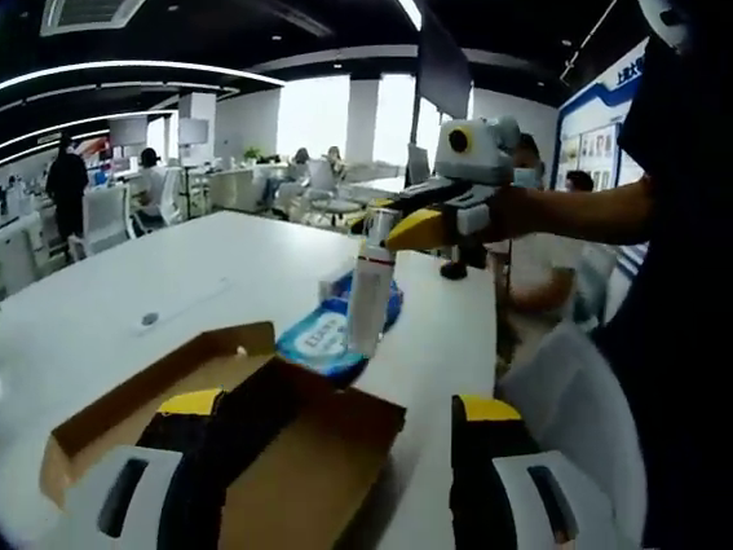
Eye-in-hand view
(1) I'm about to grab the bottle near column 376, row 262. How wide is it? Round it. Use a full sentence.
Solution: Measured across, the bottle near column 376, row 262 comes to 3 cm.
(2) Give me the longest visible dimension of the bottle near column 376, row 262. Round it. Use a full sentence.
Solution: At full length, the bottle near column 376, row 262 measures close to 12 cm.
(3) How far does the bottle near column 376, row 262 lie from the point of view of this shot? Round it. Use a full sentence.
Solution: Looking through the camera, the bottle near column 376, row 262 is about 20 cm away.
